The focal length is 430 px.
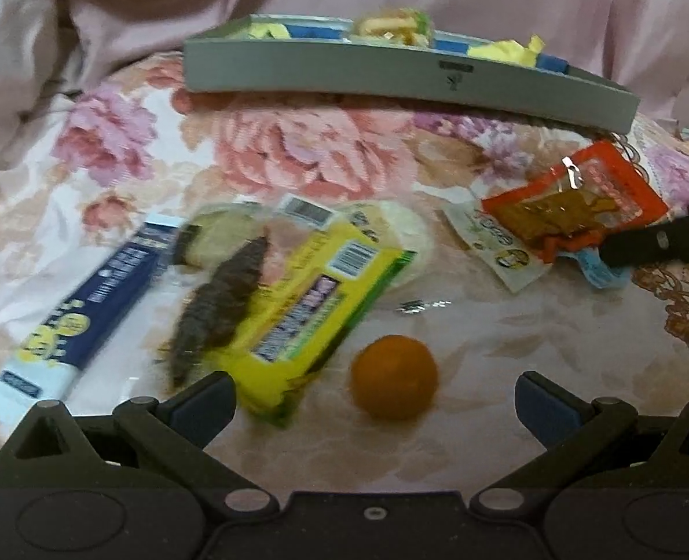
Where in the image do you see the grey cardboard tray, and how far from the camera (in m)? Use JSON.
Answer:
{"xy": [406, 75], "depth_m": 0.253}

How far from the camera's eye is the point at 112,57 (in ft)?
1.124

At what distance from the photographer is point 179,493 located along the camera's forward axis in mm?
59

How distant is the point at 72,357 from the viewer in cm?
16.1

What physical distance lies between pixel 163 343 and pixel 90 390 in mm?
41

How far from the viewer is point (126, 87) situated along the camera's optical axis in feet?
0.943

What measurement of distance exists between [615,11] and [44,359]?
82.8 cm

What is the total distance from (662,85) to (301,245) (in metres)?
0.731

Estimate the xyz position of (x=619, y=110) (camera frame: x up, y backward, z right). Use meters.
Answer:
(0.130, -0.264, 0.208)

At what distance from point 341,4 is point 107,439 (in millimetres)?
575

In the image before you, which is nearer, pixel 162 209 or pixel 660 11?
pixel 162 209

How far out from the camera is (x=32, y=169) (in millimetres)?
290

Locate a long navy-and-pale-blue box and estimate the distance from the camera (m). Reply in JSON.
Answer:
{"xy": [81, 313], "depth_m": 0.180}

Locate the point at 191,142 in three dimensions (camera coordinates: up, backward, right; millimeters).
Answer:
(100, -293, -113)

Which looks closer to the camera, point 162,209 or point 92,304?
point 92,304

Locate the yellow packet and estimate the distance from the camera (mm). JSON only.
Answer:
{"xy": [307, 313], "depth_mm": 187}

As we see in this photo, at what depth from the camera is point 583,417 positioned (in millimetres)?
87

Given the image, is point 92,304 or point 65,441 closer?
point 65,441

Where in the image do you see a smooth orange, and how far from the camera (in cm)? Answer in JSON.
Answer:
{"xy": [394, 385], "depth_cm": 16.3}

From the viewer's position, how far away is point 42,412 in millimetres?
78

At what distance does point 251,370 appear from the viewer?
17.1cm

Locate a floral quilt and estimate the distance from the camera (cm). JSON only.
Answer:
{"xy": [267, 145], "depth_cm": 29.3}
